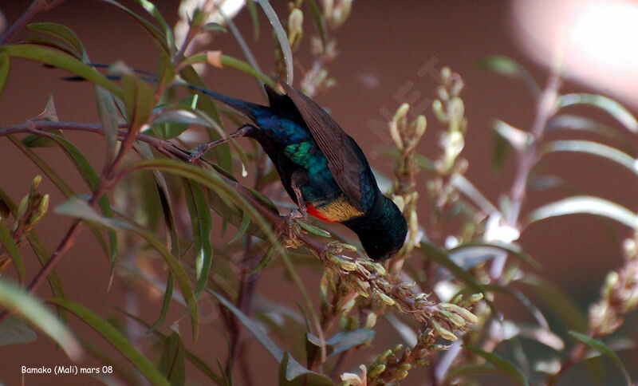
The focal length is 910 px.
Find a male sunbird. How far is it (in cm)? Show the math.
Pixel: (320, 167)
Edges: (198, 88), (401, 245)
Apparent size = sqrt((401 - 198)^2 + (245 - 88)^2) = 257 px
True size: about 8.7 cm
Distance from the camera = focal length * true size / apparent size = 910 * 8.7 / 257 = 30.8 cm
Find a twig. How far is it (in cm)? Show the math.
Pixel: (529, 158)
Edges: (493, 279), (557, 65)
Apparent size = sqrt((557 - 493)^2 + (279 - 65)^2) = 223 px
True size: about 9.3 cm
Distance from the camera = focal length * true size / apparent size = 910 * 9.3 / 223 = 38.0 cm
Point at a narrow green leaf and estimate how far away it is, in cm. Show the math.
Pixel: (174, 239)
Edges: (148, 148), (163, 324)
Apparent size = sqrt((163 - 148)^2 + (324 - 148)^2) = 177 px
True size: about 4.8 cm
Distance from the camera = focal length * true size / apparent size = 910 * 4.8 / 177 = 24.7 cm
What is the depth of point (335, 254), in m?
0.24
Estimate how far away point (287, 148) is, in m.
0.30
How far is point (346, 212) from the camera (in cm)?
31.9
